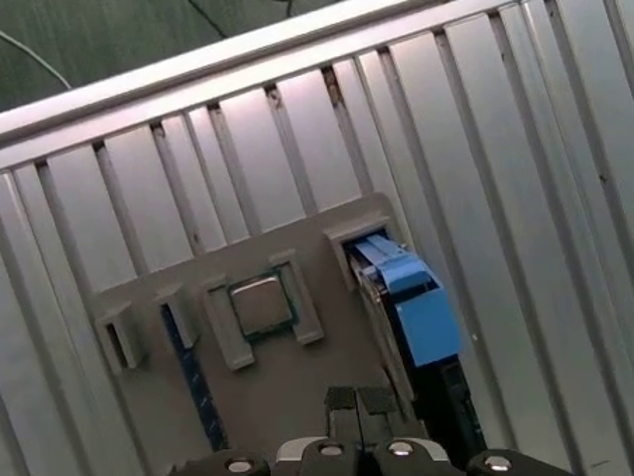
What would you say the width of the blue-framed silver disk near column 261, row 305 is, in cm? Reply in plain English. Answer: The estimated width of the blue-framed silver disk near column 261, row 305 is 3 centimetres.
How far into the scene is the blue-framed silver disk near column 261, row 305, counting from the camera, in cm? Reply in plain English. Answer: The camera depth at the blue-framed silver disk near column 261, row 305 is 35 centimetres.
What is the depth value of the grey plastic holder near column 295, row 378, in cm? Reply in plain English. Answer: From the viewpoint of this photo, the grey plastic holder near column 295, row 378 is 37 centimetres away.
